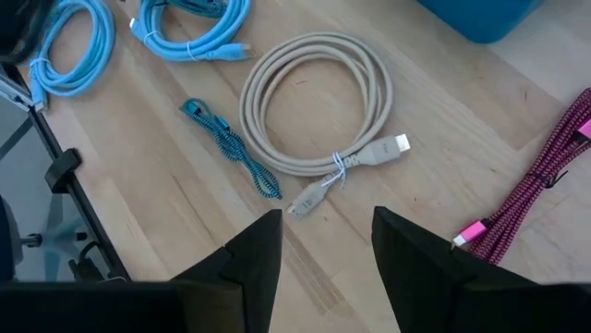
side shift to align with the pink plug @ column 476, row 228	right: 12.8 cm
the blue bin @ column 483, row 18 relative offset (hand frame)	right: 12.7 cm, then up: 8.2 cm, then forward: 14.8 cm
Up or down in image to aim the jaws at the pink plug @ column 476, row 228	down
